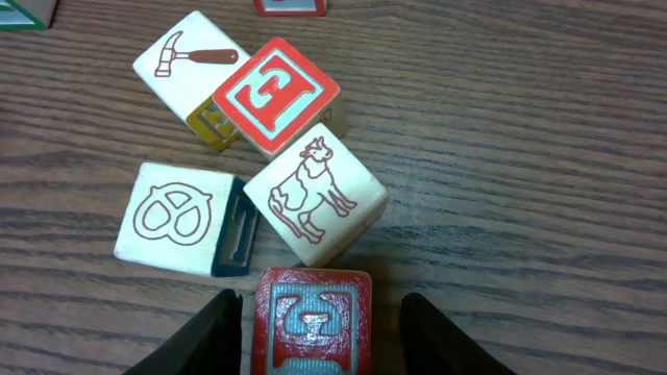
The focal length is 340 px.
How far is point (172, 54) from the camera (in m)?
0.11
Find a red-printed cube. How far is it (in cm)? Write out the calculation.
Pixel: (311, 332)
Opposite edges: (254, 321), (370, 323)
Apparent size = sqrt((370 - 254)^2 + (323 - 321)^2) = 116 px
Actual size ≈ 2.9 cm
Distance = focal length * actual size / apparent size = 340 * 2.9 / 116 = 8.5 cm
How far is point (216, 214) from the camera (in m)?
0.09
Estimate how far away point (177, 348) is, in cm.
6.3
